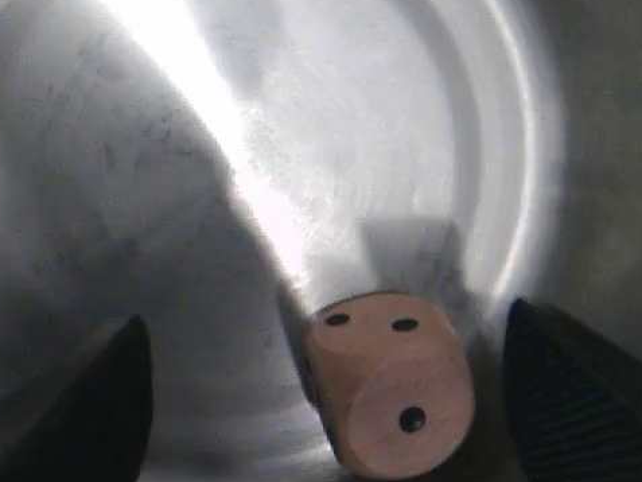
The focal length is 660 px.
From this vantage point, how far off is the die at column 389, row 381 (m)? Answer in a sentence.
The die at column 389, row 381 has a depth from the camera of 0.134 m.
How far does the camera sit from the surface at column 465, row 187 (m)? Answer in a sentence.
The distance between the lens and the surface at column 465, row 187 is 0.161 m.
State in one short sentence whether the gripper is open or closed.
The gripper is open.
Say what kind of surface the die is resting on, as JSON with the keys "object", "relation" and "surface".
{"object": "die", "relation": "on", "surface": "shiny silver metal surface"}
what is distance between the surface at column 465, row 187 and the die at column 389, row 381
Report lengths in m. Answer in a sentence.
The distance separating the surface at column 465, row 187 and the die at column 389, row 381 is roughly 0.054 m.
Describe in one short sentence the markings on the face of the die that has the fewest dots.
It has a single black dot.
